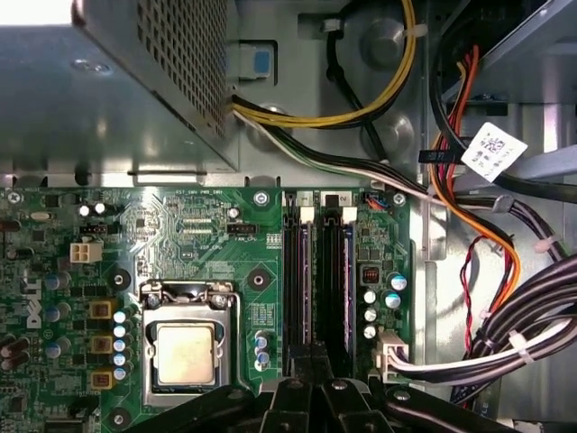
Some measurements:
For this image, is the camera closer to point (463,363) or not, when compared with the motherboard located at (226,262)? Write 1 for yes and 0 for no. 1
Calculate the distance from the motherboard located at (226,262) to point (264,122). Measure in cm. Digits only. 7.4
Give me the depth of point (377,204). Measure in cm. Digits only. 18.8
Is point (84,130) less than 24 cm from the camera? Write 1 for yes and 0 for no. 1
